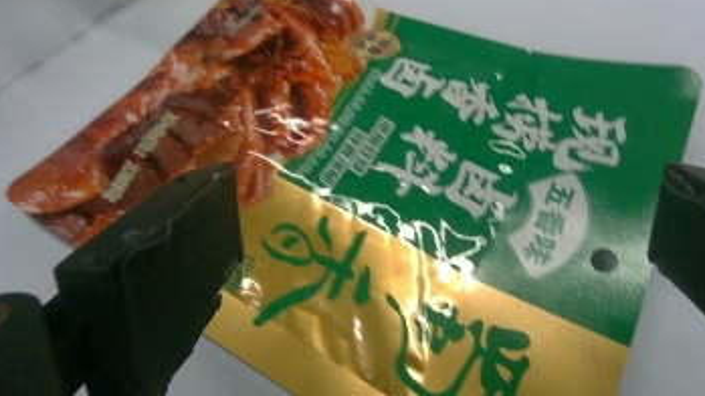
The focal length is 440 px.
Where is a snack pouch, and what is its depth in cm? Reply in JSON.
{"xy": [447, 156], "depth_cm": 17.0}
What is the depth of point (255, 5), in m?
0.231
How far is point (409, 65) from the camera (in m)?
0.195
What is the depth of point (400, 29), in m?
0.213
